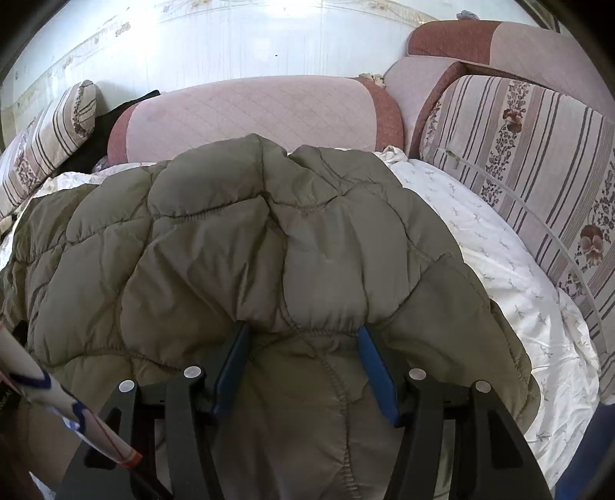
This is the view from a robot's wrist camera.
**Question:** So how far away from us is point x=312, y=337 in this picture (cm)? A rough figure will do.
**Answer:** 12

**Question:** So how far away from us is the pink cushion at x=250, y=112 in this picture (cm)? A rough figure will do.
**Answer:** 44

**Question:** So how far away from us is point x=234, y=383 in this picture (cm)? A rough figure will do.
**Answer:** 8

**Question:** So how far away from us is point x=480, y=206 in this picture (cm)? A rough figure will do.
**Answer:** 37

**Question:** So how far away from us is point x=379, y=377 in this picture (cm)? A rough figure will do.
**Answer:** 8

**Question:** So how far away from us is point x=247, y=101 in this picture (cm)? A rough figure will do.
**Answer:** 44

